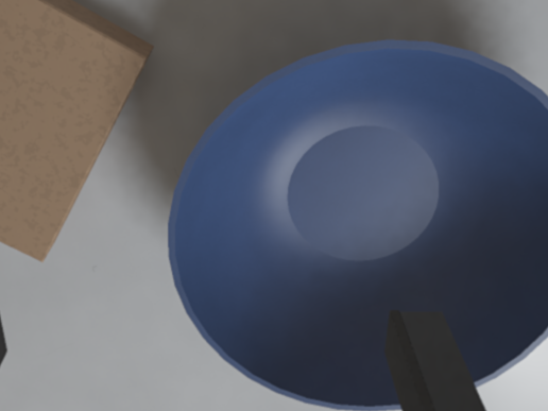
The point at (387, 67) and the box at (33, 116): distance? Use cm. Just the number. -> 14.8
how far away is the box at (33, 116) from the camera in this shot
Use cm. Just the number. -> 27.8
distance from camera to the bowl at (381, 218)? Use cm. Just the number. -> 31.9
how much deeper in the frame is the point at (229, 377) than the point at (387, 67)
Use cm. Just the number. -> 10.5
